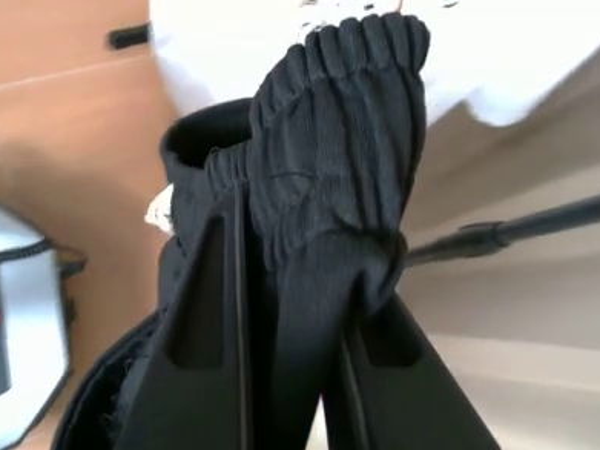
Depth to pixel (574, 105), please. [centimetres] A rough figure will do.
68 centimetres
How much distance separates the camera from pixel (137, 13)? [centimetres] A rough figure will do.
131 centimetres
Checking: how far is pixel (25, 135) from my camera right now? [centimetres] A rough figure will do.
115 centimetres
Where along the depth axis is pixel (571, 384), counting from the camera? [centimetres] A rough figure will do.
81 centimetres
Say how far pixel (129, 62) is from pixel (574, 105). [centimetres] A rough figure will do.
104 centimetres
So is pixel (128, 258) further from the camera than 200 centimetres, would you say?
no
